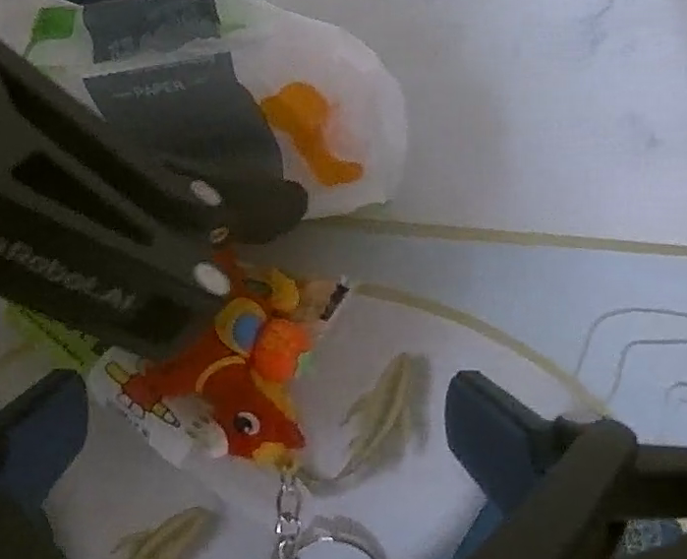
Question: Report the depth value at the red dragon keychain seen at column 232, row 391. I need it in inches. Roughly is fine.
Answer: Roughly 7 in.

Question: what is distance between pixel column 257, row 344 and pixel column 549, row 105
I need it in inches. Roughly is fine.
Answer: Roughly 5 in.

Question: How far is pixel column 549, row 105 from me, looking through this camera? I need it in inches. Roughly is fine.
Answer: Roughly 9 in.

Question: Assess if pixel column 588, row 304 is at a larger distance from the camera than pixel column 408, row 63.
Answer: No.

